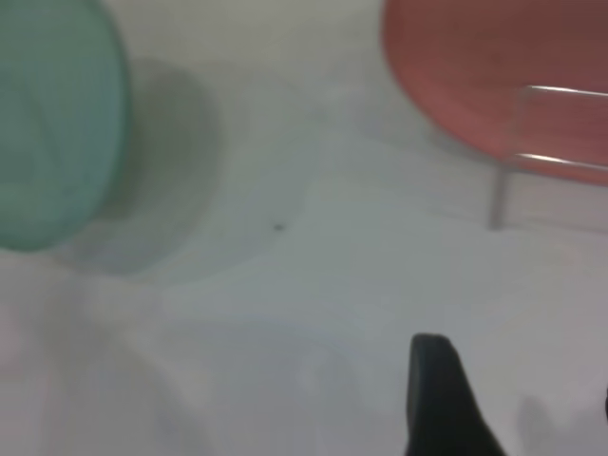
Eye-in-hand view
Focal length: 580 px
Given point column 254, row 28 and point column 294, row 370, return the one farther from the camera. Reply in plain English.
Point column 254, row 28 is the farther one.
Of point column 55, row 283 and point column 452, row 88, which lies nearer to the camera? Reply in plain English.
Looks like point column 452, row 88.
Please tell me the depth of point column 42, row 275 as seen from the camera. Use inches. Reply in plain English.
19.9 in or so.
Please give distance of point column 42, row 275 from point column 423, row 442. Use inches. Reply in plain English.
About 19.0 in, straight-line.
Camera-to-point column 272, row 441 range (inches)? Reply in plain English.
The camera is 14.9 in from point column 272, row 441.
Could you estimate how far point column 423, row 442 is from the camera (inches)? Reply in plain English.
Around 3.4 in.
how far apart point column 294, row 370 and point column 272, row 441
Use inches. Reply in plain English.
Close to 1.9 in.
